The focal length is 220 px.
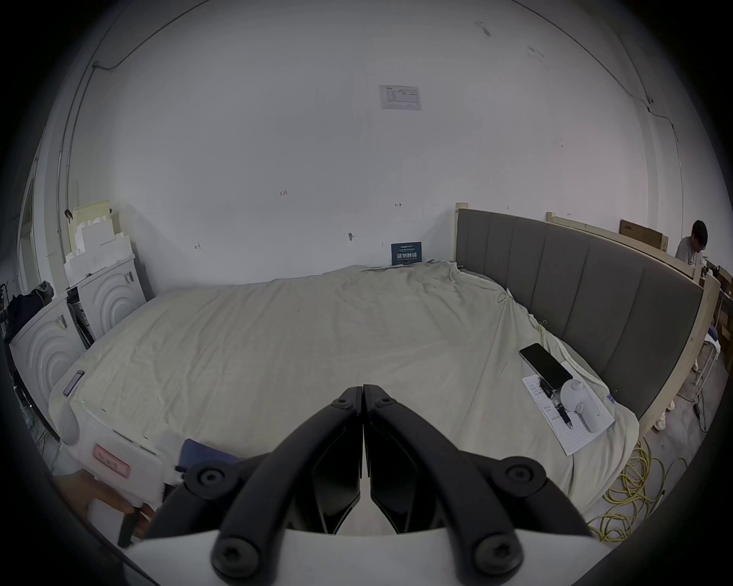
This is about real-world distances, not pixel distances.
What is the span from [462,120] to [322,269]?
3.997ft

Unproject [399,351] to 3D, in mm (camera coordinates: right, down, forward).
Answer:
(79, 143, 518)

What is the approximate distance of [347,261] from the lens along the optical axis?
120.8 cm

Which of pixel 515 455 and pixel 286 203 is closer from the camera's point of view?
pixel 515 455

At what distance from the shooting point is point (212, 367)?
473 mm

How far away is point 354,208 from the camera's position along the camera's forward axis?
1101 mm

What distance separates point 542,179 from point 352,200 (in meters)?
1.350

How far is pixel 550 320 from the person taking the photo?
18.15 inches

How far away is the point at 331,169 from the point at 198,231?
895mm

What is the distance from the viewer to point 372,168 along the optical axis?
1.020 metres

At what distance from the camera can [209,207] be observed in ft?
3.286

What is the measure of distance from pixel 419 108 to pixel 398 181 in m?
0.469

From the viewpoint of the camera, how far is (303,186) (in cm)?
102.8

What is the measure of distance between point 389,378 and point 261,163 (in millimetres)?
1194

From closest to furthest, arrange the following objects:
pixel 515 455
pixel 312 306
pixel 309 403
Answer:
pixel 515 455, pixel 309 403, pixel 312 306

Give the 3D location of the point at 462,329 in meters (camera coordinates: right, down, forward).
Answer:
(0.266, 0.100, 0.561)

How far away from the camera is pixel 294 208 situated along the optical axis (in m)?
1.070

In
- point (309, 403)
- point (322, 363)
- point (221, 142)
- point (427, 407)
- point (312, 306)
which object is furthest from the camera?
point (221, 142)

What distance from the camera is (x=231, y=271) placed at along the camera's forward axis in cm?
116.6

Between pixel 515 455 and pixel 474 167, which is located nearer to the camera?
pixel 515 455

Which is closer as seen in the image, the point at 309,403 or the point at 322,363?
the point at 309,403

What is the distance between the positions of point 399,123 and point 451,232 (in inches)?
27.25

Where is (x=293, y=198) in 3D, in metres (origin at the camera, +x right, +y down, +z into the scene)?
(-0.393, -0.506, 1.049)
